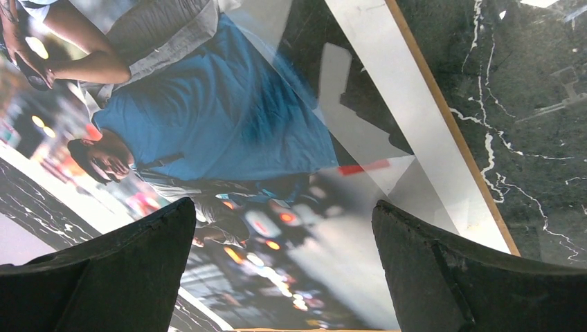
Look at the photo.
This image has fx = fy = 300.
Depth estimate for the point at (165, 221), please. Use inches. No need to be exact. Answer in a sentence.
The point at (165, 221) sits about 4 inches away.
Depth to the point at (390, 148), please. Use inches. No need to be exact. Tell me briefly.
About 5 inches.
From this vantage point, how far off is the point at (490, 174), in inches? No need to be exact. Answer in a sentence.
It's 5 inches away.
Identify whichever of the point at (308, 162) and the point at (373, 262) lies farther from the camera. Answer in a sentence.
The point at (373, 262), it's more distant.
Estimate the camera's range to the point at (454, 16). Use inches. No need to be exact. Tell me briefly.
Somewhere near 4 inches.
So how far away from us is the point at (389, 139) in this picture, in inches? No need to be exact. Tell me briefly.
Estimated at 5 inches.
